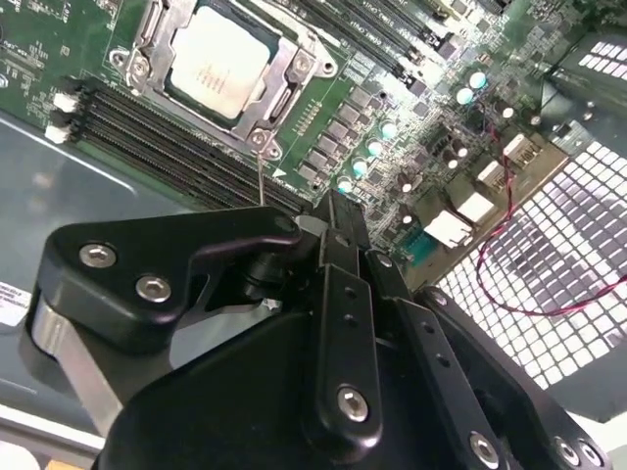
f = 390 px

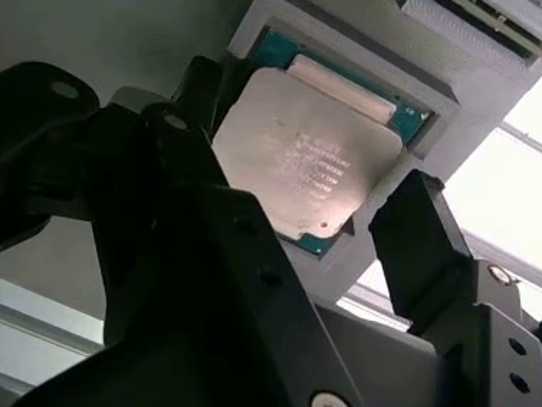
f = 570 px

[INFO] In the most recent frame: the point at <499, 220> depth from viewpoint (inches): 7.1
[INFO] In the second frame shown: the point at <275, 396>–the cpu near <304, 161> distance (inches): 3.6
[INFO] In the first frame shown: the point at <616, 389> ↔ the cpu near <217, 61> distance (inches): 8.4
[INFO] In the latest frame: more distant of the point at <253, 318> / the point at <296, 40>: point at <296, 40>
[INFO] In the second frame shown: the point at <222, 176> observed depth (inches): 4.0
